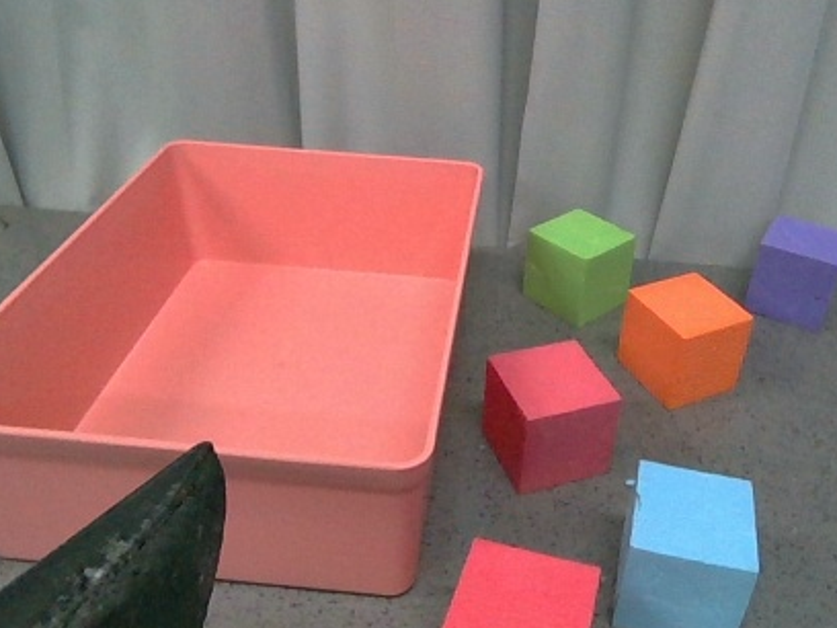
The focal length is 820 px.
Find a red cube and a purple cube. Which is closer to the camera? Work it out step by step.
Red cube: pixel (552, 407), depth ~ 45.9 cm
Purple cube: pixel (803, 253), depth ~ 62.8 cm
Depths: 45.9 < 62.8
Answer: red cube
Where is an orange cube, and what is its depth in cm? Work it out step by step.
Position in the image: (684, 339)
Edge pixels: (634, 288), (733, 387)
Span in the image = sqrt((733 - 634)**2 + (387 - 288)**2) = 140 px
Physical span ~ 9.9 cm
Depth = focal length * physical span / span in the image = 820 * 9.9 / 140 = 58.0 cm
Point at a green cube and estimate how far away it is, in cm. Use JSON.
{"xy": [579, 253], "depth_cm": 61.7}
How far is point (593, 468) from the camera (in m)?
0.497
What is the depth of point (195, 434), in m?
0.511
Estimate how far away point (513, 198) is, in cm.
71.4
